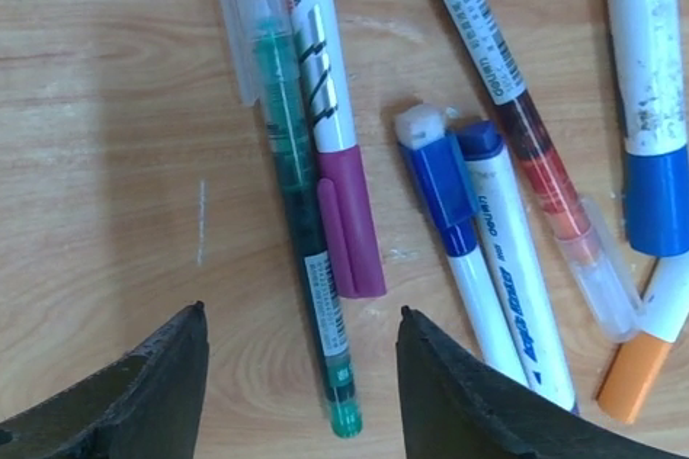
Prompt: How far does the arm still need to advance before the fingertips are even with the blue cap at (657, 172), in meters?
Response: About 0.040 m, forward only.

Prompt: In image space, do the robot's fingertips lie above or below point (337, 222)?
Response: In the image, the robot's fingertips are below point (337, 222).

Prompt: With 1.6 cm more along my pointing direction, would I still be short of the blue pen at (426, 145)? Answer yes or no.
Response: Yes.

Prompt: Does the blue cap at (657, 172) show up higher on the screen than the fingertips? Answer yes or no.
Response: Yes.

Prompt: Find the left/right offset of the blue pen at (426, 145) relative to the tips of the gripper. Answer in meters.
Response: Estimate: 0.030 m to the right.

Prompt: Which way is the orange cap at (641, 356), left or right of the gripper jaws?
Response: For the orange cap at (641, 356), it's right.

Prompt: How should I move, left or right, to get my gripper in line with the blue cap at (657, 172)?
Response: Confirmed: right.

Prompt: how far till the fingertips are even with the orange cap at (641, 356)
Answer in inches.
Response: 0.6 in more.

